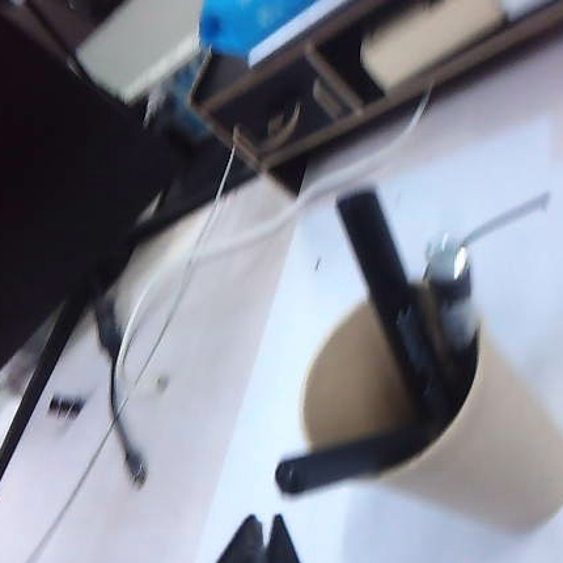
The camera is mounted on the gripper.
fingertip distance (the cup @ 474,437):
9.6 centimeters
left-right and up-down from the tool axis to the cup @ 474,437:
5.2 centimeters to the right and 4.7 centimeters down
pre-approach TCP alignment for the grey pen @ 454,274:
4.1 centimeters to the right and 0.5 centimeters up
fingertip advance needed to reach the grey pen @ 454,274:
7.3 centimeters
